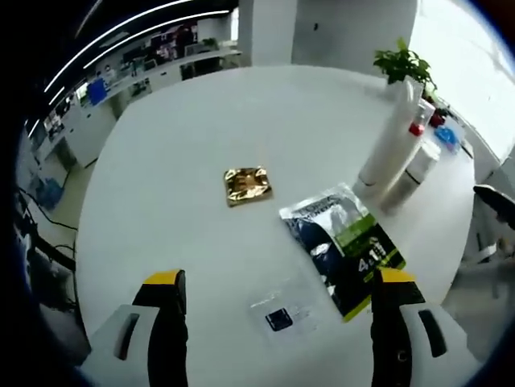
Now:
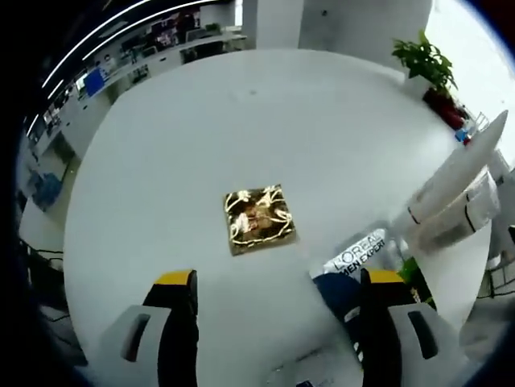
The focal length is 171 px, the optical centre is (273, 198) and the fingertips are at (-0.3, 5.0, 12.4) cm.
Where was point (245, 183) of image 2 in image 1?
[237, 163]
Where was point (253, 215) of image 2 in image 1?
[243, 183]
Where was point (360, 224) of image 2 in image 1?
[323, 188]
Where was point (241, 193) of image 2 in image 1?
[235, 171]
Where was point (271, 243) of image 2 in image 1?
[255, 199]
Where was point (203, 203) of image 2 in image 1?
[209, 177]
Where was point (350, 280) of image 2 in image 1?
[313, 223]
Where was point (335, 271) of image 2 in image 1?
[301, 216]
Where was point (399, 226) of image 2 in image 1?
[355, 189]
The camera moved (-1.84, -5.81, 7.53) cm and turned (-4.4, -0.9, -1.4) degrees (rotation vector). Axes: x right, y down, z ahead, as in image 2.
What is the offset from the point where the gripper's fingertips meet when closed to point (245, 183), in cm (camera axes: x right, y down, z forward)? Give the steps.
Same point in image 1: (237, 163)
Lens distortion: small
With the camera's turn undone = (237, 163) rotated by (4.4, 0.9, 1.4) degrees = (240, 148)
Shift in y = 148 − 183 = -35 px
Pixels from centre = 148 − 198 = -50 px
Depth = (focal length × move down − pixels from centre × move ahead) / shift = (171 × (-5.81) − (-50) × 7.53) / (-35) = (-993.51 − (-376.5)) / (-35) = -617.01 / (-35) = 17.6 cm
Right of the camera = (x − centre x) × depth / focal length = (245 − 273) × 17.6 / 171 = -2.9 cm
Down from the camera = (y − centre y) × depth / focal length = (183 − 198) × 17.6 / 171 = -1.5 cm
Offset = (right, down, depth) − fingertips = (-2.9, -1.5, 17.6) − (-0.3, 5.0, 12.4) = (-2.6, -6.5, 5.2) cm
Between the fingers? no
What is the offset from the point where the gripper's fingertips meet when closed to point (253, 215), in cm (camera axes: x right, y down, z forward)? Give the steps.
Same point in image 1: (243, 183)
Lens distortion: small
With the camera's turn undone = (243, 183) rotated by (4.4, 0.9, 1.4) degrees = (246, 169)
Shift in y = 169 − 215 = -46 px
Pixels from centre = 169 − 198 = -29 px
Depth = (focal length × move down − pixels from centre × move ahead) / shift = (171 × (-5.81) − (-29) × 7.53) / (-46) = (-993.51 − (-218.37)) / (-46) = -775.14 / (-46) = 16.9 cm
Right of the camera = (x − centre x) × depth / focal length = (253 − 273) × 16.9 / 171 = -2.0 cm
Down from the camera = (y − centre y) × depth / focal length = (215 − 198) × 16.9 / 171 = 1.7 cm
Offset = (right, down, depth) − fingertips = (-2.0, 1.7, 16.9) − (-0.3, 5.0, 12.4) = (-1.7, -3.3, 4.5) cm
Between the fingers? no
